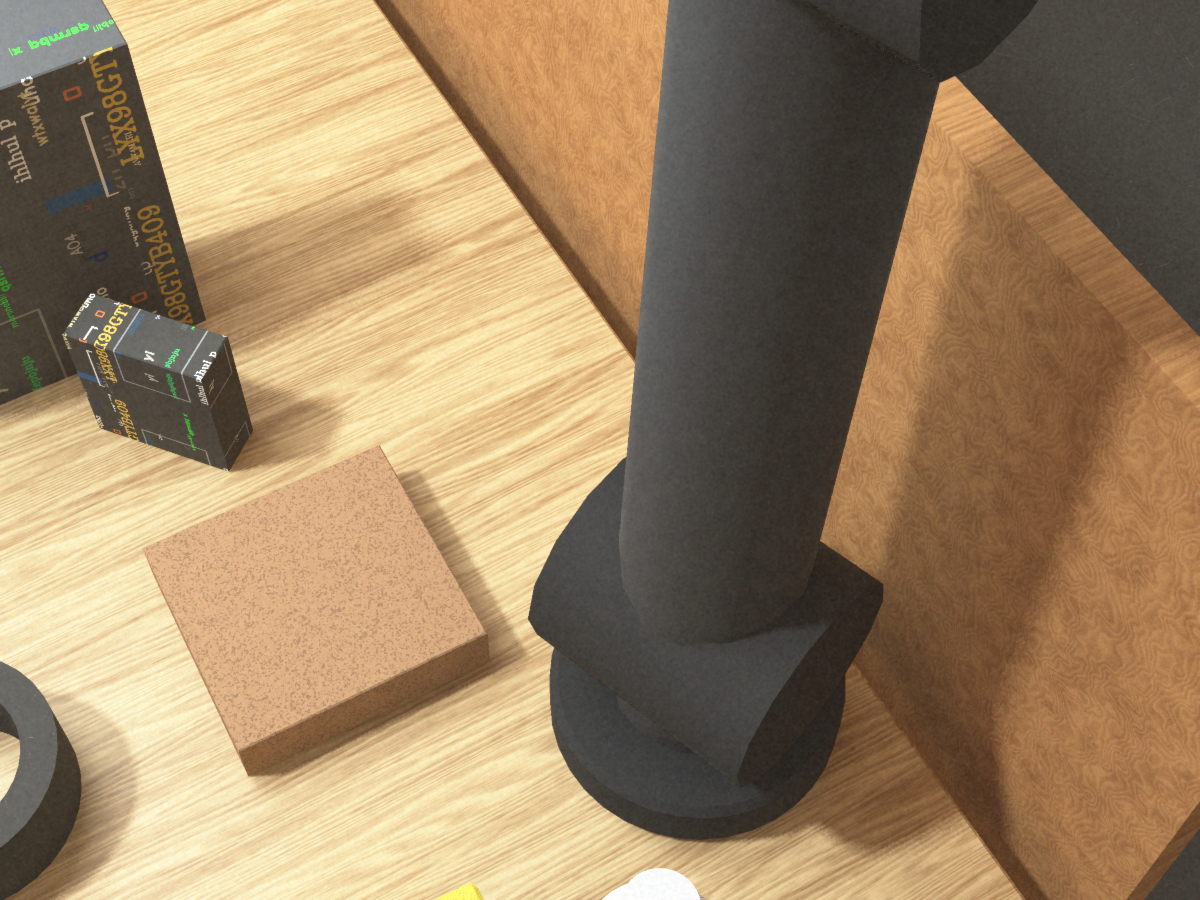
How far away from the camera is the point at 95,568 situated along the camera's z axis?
36.80 inches

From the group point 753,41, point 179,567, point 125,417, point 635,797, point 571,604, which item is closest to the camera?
point 753,41

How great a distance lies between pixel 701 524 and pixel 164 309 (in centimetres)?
43.1

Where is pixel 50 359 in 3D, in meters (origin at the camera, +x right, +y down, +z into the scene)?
(-0.296, -0.049, 0.981)

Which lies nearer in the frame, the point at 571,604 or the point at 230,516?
the point at 571,604

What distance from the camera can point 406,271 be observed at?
3.420ft

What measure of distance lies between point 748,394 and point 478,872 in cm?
33.6

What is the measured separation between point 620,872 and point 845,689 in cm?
14.7

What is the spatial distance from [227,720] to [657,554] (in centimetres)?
25.7

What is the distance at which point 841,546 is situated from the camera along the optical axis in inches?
36.48

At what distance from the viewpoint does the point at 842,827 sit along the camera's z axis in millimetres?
863

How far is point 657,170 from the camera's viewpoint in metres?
0.58

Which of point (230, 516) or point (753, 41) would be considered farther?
point (230, 516)

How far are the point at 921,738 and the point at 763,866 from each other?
0.14 m

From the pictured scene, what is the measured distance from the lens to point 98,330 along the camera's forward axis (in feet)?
2.99

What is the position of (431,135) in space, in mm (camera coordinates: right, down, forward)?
(-102, -190, 1100)

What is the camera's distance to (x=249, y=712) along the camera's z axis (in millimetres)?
858

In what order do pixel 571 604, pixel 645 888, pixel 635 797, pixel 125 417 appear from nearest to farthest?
pixel 645 888 → pixel 571 604 → pixel 635 797 → pixel 125 417

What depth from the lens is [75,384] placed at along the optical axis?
3.272 ft

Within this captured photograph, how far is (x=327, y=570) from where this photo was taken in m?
0.90

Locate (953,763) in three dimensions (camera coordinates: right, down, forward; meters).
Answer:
(0.178, 0.158, 0.918)

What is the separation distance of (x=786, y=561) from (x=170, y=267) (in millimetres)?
425
